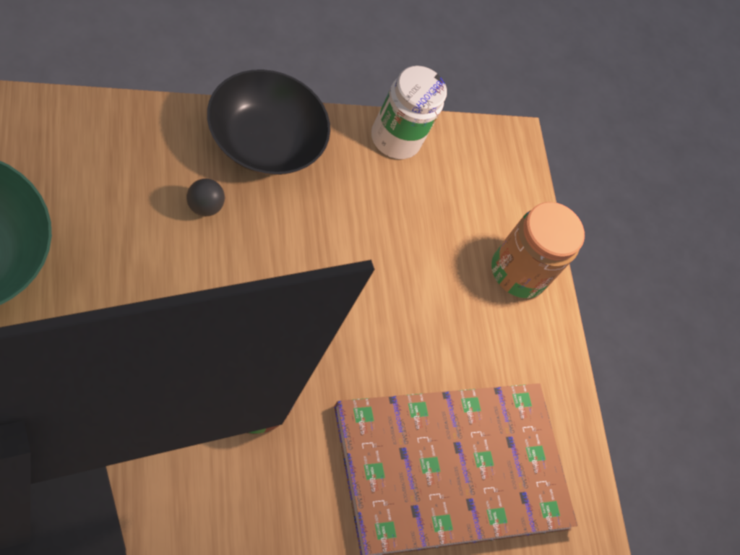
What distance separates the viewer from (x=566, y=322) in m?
1.300

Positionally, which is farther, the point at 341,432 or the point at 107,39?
the point at 107,39

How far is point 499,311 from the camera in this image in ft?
4.204

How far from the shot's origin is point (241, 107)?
1.302m

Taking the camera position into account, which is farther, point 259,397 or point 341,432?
point 341,432

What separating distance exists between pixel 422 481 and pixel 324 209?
1.125 feet

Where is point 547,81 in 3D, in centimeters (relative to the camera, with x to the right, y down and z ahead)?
(40.4, -44.7, 248.3)

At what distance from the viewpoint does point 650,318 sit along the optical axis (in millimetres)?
2261

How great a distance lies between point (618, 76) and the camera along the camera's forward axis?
2.550 metres

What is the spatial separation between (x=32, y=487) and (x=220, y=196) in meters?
0.370

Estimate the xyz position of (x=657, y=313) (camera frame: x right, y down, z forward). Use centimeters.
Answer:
(59.9, 7.5, 227.2)

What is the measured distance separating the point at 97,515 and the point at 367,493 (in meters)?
0.269

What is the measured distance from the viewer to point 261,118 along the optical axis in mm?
1309

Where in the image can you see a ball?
(205,197)

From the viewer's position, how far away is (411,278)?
126.9 centimetres

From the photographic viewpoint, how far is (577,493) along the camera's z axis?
3.943 feet

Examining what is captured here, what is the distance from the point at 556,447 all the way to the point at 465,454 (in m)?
0.109

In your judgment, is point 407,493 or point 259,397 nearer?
point 259,397

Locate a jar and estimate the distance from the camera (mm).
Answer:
(538, 250), 1209 mm
